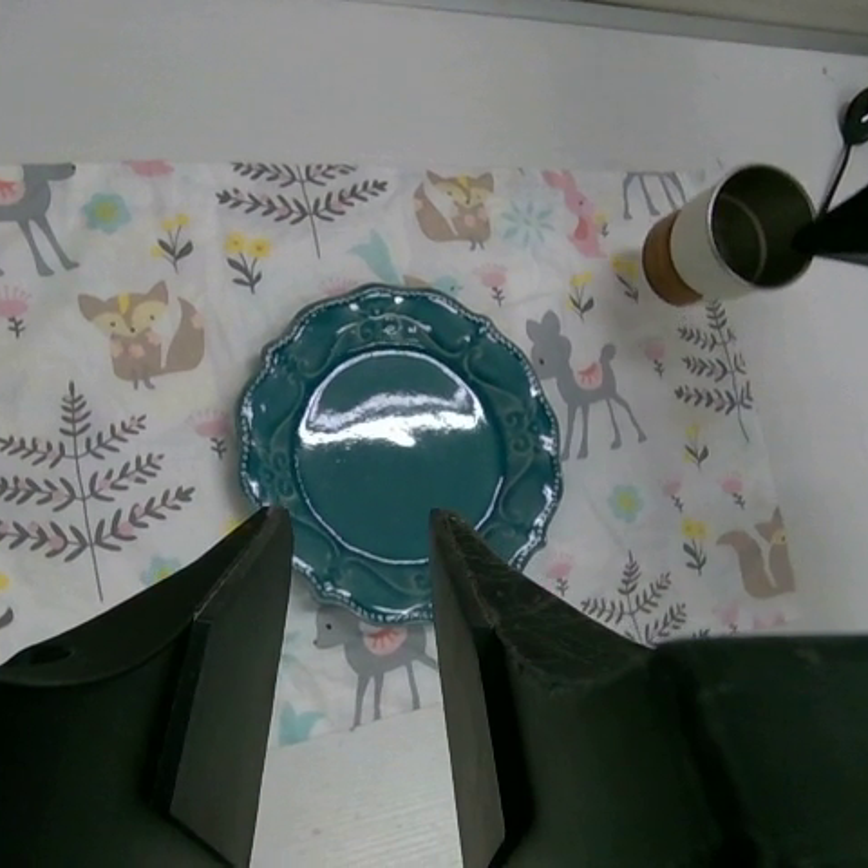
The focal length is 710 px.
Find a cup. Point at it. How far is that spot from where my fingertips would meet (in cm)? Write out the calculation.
Where the fingertips would meet: pixel (355, 521), depth ≈ 14.9 cm
Cup: pixel (726, 248), depth ≈ 45.3 cm
Ahead = object depth - fingertip depth = 45.3 - 14.9 = 30.4 cm
Right of the fingertips ≈ 22.7 cm
Down from the fingertips ≈ -14.2 cm
Straight-line distance = sqrt(ahead^2 + right^2 + down^2) = sqrt(30.4^2 + 22.7^2 + (-14.2)^2) = 40.5 cm
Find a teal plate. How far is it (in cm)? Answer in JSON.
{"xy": [391, 411], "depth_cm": 43.8}
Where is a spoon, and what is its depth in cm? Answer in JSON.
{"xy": [867, 116], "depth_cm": 63.0}
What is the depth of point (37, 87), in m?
0.415
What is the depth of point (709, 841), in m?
0.030
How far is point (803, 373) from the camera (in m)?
0.557
